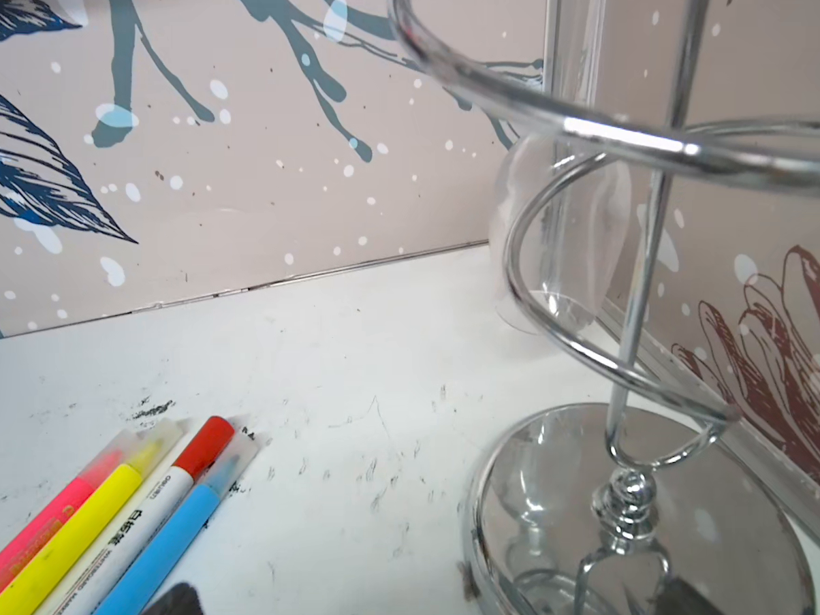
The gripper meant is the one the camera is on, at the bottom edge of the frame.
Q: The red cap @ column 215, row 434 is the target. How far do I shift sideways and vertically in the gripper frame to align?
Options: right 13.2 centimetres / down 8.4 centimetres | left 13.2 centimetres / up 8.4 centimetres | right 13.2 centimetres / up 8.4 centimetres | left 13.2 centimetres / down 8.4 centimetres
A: left 13.2 centimetres / down 8.4 centimetres
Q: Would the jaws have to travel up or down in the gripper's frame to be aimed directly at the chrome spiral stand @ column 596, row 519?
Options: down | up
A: down
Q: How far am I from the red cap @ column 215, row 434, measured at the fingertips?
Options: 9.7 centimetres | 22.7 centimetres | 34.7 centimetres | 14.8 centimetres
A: 22.7 centimetres
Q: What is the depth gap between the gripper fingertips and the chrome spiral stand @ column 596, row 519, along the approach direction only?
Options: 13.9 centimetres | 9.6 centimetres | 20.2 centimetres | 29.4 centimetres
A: 9.6 centimetres
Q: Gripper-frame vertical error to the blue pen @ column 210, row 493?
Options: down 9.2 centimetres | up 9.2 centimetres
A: down 9.2 centimetres
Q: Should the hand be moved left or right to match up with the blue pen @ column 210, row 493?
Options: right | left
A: left
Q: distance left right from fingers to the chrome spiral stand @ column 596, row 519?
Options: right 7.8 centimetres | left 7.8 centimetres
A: right 7.8 centimetres
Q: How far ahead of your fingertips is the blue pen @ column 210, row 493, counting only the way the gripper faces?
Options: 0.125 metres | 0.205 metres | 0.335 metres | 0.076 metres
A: 0.125 metres
